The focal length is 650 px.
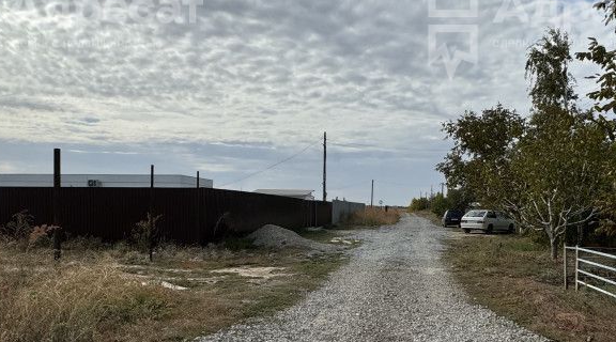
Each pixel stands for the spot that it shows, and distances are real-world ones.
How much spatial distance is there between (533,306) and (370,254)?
10.8 meters

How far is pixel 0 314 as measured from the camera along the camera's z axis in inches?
307

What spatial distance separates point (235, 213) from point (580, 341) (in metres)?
18.1

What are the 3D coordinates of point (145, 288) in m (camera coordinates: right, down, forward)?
(-2.69, 1.91, 11.12)

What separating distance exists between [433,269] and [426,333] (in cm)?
844

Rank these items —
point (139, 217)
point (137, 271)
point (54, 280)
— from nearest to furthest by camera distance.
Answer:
point (54, 280) → point (137, 271) → point (139, 217)

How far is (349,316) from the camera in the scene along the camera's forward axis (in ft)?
32.6

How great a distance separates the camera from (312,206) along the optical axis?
41378 mm

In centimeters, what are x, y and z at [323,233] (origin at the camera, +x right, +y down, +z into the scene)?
(82, 320, 3463)

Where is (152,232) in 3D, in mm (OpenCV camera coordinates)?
(-5035, 1929, 21421)

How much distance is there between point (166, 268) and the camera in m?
16.6

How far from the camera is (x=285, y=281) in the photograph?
14.4 meters

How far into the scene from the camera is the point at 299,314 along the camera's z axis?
402 inches

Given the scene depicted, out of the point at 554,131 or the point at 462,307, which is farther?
the point at 554,131

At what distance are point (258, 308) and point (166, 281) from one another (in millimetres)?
3792

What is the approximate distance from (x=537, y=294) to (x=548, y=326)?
281 cm

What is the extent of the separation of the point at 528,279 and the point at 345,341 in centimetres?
767

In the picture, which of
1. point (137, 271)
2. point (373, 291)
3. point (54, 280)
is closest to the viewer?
point (54, 280)

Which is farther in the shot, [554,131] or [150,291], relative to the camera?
[554,131]

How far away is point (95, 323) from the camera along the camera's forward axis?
27.4ft

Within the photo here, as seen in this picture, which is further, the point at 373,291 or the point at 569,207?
the point at 569,207

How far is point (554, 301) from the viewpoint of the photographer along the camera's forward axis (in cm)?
1103

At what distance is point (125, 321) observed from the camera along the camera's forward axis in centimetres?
921
